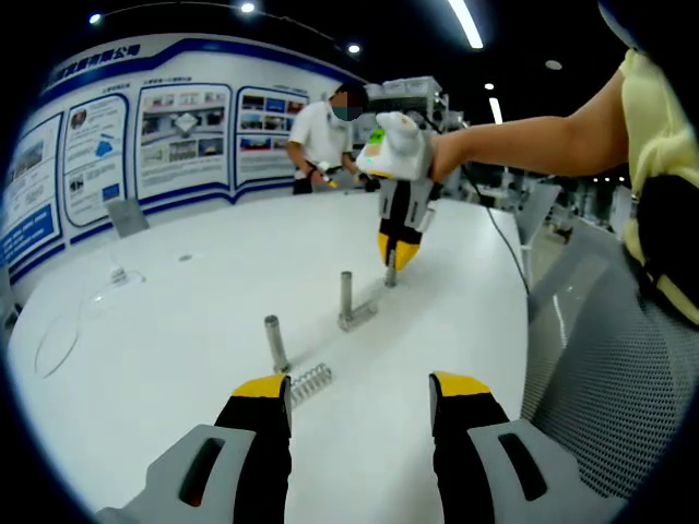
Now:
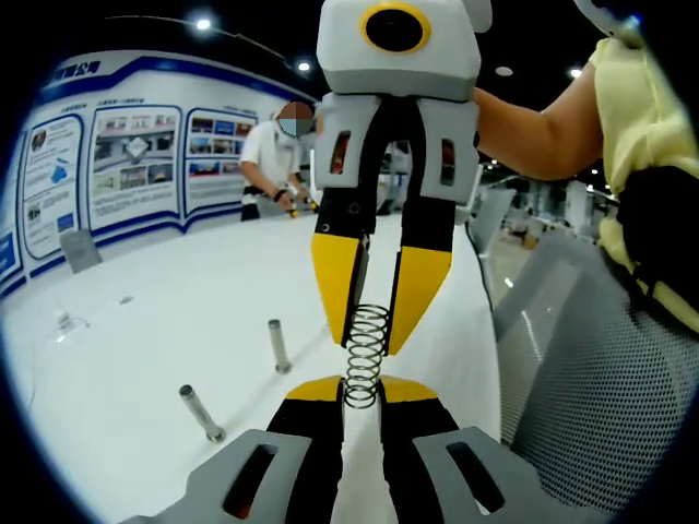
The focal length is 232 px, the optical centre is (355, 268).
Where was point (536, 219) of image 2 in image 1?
[581, 220]
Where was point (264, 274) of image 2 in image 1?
[324, 241]
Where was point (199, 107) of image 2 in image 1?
[249, 85]
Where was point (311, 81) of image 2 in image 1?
[361, 62]
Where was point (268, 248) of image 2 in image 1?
[324, 219]
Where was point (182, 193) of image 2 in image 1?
[233, 166]
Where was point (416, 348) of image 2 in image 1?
[460, 313]
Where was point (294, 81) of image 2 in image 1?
[344, 62]
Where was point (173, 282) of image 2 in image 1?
[233, 244]
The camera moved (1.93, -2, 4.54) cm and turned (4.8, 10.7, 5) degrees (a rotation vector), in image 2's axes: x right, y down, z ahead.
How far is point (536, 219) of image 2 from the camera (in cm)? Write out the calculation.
Same point in image 1: (581, 220)
Lens distortion: too large to triangulate
Depth by eye ≈ 376.7 cm
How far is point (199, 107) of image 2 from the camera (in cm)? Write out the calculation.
Same point in image 1: (249, 85)
Lens distortion: too large to triangulate
Depth by eye ≈ 144.4 cm
